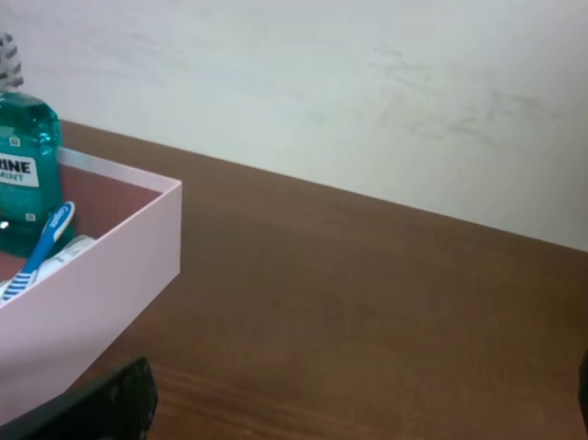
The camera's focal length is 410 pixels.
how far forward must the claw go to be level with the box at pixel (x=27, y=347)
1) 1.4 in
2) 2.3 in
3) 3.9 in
3
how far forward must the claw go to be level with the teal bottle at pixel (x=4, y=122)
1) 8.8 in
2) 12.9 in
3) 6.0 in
1
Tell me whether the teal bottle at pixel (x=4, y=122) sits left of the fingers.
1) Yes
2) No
1
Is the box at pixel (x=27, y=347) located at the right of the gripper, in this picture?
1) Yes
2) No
2
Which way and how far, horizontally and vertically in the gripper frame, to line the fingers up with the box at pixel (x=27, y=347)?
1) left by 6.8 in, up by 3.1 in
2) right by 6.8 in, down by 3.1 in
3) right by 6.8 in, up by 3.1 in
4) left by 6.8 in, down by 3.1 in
4
